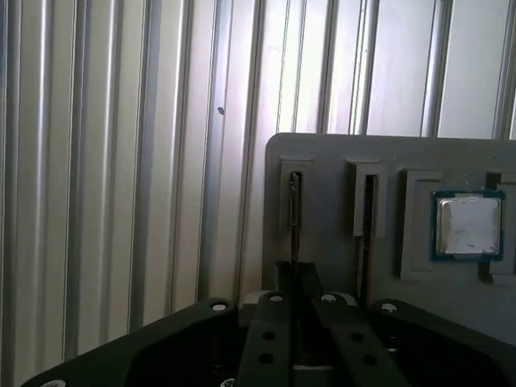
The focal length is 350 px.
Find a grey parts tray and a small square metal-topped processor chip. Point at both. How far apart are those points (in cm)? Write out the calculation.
Grey parts tray: pixel (368, 231), depth ≈ 17.4 cm
Small square metal-topped processor chip: pixel (467, 218), depth ≈ 17.9 cm
Gap in the image plane ≈ 5.2 cm
Depth gap = 17.9 − 17.4 = 0.5 cm
Total distance = √(gap in the image plane² + depth gap²) = √(5.2² + 0.5²) = 5.2 cm
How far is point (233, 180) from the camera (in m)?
0.20
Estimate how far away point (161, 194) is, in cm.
20.4
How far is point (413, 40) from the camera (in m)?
0.19
